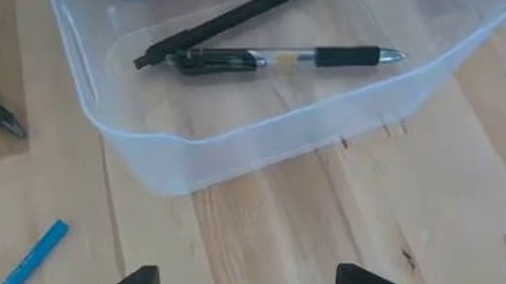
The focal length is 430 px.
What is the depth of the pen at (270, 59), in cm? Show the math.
Physical size ≈ 14.3 cm
Edges: (170, 63), (404, 54)
Size in pixels = sqrt((404 - 170)^2 + (63 - 54)^2) = 234 px
Depth = focal length * physical size / size in pixels = 430 * 14.3 / 234 = 26.3 cm
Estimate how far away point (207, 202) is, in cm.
24.0
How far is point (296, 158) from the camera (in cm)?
24.7
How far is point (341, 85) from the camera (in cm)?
26.3
